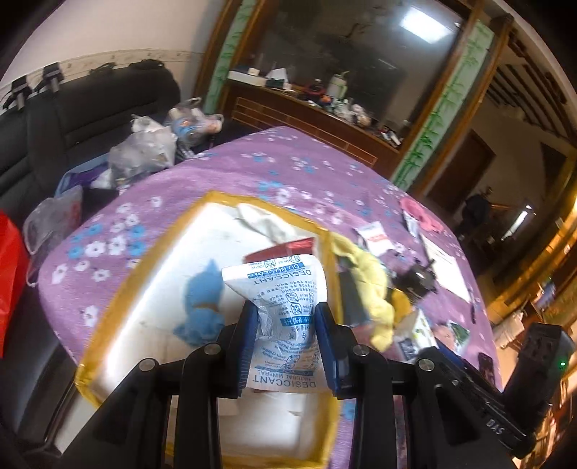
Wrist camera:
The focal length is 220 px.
depth of the desiccant pouch located at (285,307)
Roughly is fine.
113 mm
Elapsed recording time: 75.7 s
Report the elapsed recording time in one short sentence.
The elapsed recording time is 75.7 s.
Depth reading at the yellow-rimmed box located at (144,284)? Roughly is fine.
184 mm
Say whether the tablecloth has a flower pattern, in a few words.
Yes, it has flowers.
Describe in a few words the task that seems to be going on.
Moving items to or from a box
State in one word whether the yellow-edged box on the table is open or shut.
Open
